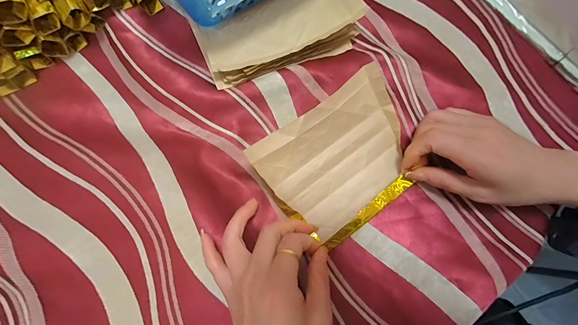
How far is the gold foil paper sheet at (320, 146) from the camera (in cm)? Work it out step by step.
Endpoints: (253, 167), (383, 76)
Actual span ~ 14.2 cm
Span in the image = sqrt((383 - 253)**2 + (167 - 76)**2) = 159 px
Focal length ~ 270 px
Distance from the camera = focal length * actual span / span in the image = 270 * 14.2 / 159 = 24.1 cm
